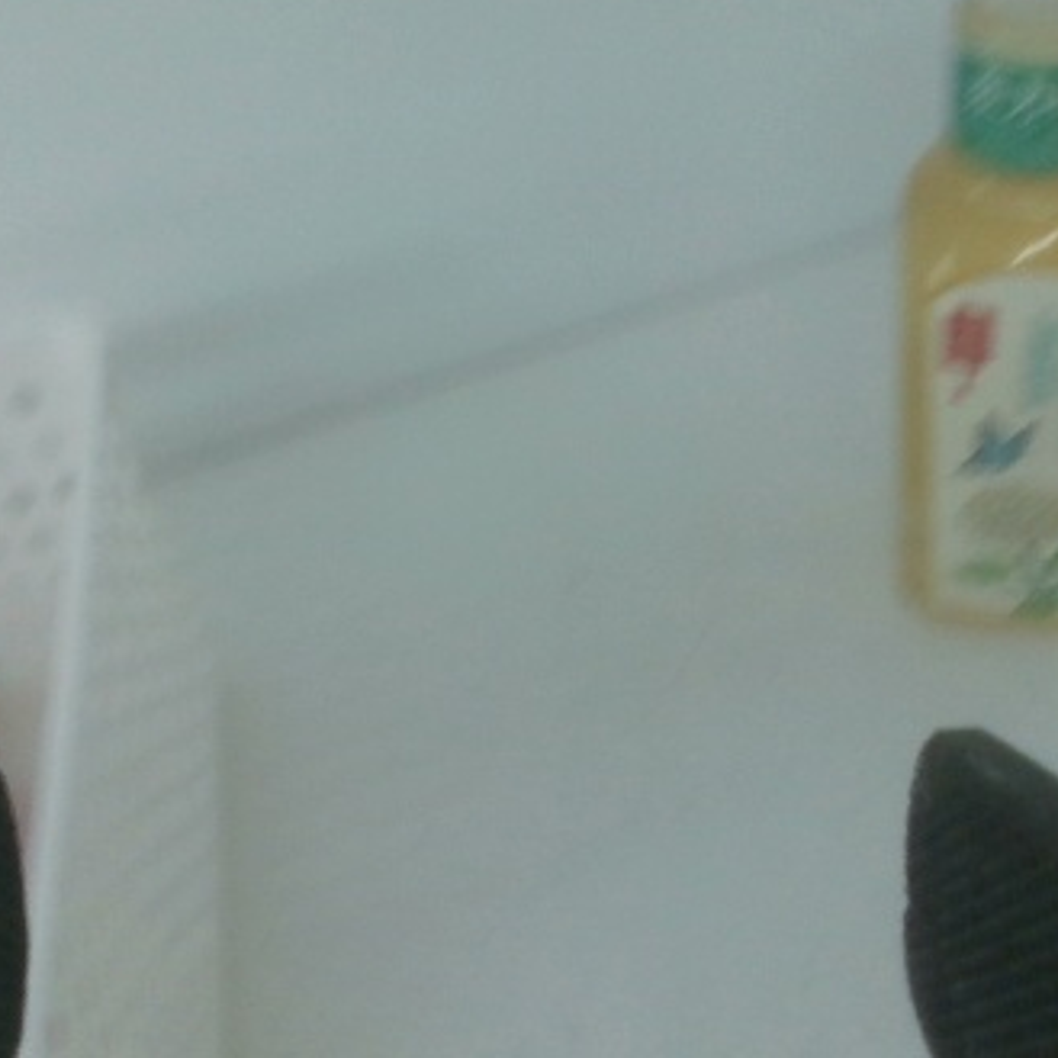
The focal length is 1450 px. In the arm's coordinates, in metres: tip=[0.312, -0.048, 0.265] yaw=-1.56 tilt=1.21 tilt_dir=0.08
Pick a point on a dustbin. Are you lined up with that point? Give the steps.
Dustbin: pixel (85, 545)
Going straight down, the gripper lands: below the image
Error right in the image ≈ -0.106 m
Error up in the image ≈ 0.171 m
Image right, in the arm's axes = (cos(yaw), sin(yaw)) = (cos(-1.56), sin(-1.56)) = (0.011, -1.000)
Image up, in the arm's axes = (-sin(yaw), cos(yaw)) = (1.000, 0.011)
Move = error right × image right + error up × image up = -0.106 × (0.011, -1.000) + 0.171 × (1.000, 0.011) = (0.170, 0.108) m
Goal = tip + move = (0.312, -0.048) + (0.170, 0.108) = (0.482, 0.060) m
Length of the move = √(0.170² + 0.108²) = 0.201 m
Lined up (within 0.02 m)? 0.201 ≥ 0.02, so no
